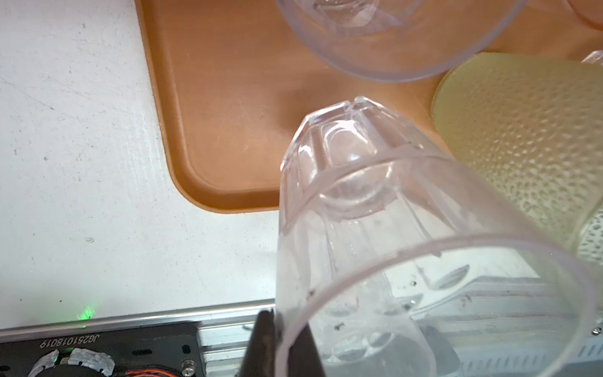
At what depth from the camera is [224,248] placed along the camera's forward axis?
245 millimetres

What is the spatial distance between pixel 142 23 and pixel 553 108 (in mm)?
180

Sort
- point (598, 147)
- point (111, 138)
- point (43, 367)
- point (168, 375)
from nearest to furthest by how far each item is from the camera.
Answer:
point (598, 147), point (111, 138), point (43, 367), point (168, 375)

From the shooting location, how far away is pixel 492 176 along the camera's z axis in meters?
0.15

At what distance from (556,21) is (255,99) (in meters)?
0.18

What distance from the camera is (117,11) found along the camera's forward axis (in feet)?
0.51

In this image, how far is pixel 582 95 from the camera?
0.12 m

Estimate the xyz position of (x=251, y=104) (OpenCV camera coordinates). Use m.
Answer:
(-0.030, -0.047, 0.189)

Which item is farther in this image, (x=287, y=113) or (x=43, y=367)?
(x=43, y=367)

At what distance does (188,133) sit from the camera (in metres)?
0.19

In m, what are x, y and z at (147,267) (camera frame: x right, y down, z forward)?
(-0.114, 0.054, 0.243)

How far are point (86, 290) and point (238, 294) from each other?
0.12m

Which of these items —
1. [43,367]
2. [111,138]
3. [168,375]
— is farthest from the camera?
[168,375]

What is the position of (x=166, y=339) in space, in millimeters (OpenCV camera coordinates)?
(-111, 113, 275)

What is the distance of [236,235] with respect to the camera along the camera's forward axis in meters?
0.24

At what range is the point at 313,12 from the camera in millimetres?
167

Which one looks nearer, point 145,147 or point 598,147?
point 598,147

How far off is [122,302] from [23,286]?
2.73 inches

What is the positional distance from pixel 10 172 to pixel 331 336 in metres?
0.21

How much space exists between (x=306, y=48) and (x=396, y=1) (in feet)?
0.18

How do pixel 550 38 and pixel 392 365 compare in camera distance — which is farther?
pixel 550 38

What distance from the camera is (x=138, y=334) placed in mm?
269

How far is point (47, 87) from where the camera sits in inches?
6.61
